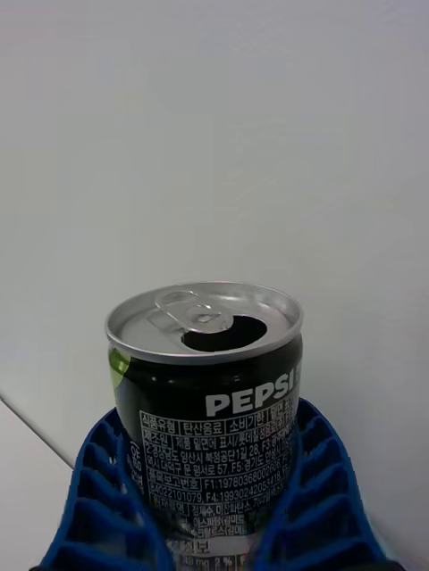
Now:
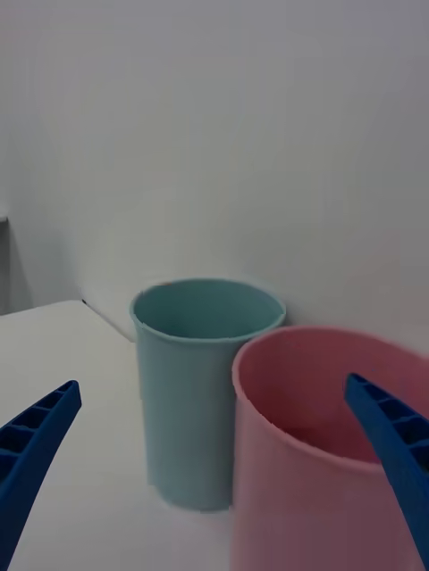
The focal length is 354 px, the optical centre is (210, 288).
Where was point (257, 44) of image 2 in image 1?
out of view
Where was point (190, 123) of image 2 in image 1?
[139, 151]
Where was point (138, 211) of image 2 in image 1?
[54, 292]
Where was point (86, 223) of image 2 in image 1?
out of view
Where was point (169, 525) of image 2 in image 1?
out of view
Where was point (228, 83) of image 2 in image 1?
[228, 66]
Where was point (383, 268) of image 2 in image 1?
out of view
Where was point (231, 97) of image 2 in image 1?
[236, 100]
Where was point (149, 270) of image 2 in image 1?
[85, 382]
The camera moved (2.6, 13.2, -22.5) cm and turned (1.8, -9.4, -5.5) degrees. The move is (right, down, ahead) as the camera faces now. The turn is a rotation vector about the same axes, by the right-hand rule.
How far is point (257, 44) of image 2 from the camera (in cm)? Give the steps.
Same point in image 1: out of view, so can't triangulate
Estimated depth ≈ 34.9 cm
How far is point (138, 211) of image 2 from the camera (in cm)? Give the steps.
Same point in image 1: (54, 292)
Lens distortion: small
With the camera's turn undone = (54, 292) rotated by (-1.8, 9.4, 5.5) degrees = (119, 291)
Shift in y = 291 − 211 = 80 px
Pixels from centre = 291 − 288 = 3 px
Depth = (focal length × move down − pixels from centre × move ahead) / shift = (354 × 13.2 − 3 × (-22.5)) / 80 = (4672.8 − (-67.5)) / 80 = 4740.3 / 80 = 59.3 cm
